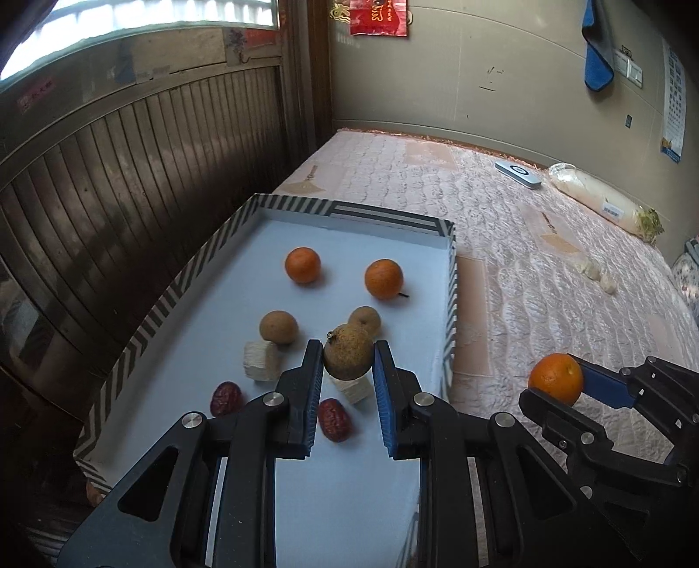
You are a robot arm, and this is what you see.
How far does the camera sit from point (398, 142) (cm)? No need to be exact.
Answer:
approximately 52 cm
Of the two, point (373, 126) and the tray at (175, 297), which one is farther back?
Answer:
point (373, 126)
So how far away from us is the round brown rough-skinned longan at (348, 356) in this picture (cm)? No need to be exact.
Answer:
approximately 11 cm
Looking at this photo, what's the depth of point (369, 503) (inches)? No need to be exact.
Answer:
approximately 5 in
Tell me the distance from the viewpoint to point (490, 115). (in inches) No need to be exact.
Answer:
approximately 23 in
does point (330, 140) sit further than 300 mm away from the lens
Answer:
yes
